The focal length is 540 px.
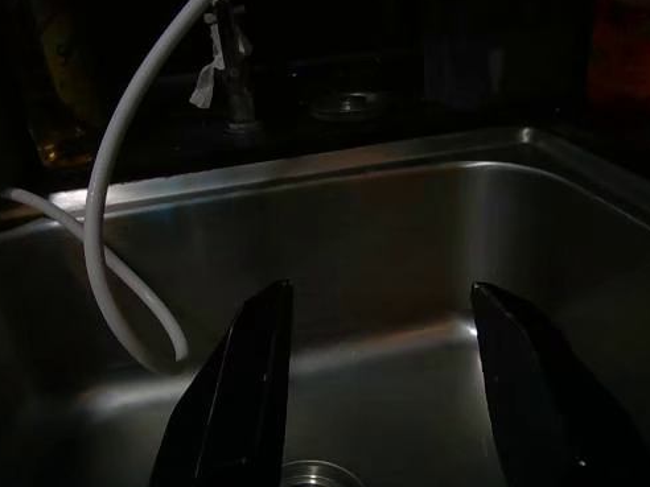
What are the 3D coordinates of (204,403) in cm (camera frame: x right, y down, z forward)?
(-1.7, 2.2, 7.5)

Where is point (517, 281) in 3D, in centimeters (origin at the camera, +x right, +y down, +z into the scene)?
(17.2, 3.4, 47.6)

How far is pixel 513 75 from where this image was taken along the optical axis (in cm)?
48.9

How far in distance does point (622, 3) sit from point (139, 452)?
54.6cm

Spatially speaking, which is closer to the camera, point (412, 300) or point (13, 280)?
point (13, 280)

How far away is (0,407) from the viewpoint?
44.5 centimetres

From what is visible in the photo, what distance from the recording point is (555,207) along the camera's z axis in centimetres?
42.6

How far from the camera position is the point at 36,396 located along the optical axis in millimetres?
472

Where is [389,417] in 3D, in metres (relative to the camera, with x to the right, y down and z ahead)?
(0.056, 0.152, 0.477)

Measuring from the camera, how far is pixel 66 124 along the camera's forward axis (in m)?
0.456

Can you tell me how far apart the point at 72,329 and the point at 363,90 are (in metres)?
0.351

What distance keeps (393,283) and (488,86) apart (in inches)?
8.09

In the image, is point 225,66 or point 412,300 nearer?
point 225,66

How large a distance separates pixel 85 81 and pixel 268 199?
18.9cm

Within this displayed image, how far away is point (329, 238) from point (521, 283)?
17.5 centimetres

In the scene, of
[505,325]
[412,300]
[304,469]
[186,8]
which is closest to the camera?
[505,325]

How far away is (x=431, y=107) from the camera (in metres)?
0.512

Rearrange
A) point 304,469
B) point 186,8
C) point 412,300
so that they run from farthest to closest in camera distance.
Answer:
point 412,300 → point 304,469 → point 186,8

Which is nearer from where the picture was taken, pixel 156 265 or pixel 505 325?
pixel 505 325

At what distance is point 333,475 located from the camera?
0.432 m

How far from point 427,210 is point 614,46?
208 mm

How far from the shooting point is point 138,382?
0.503 metres

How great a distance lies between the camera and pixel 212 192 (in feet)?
1.513
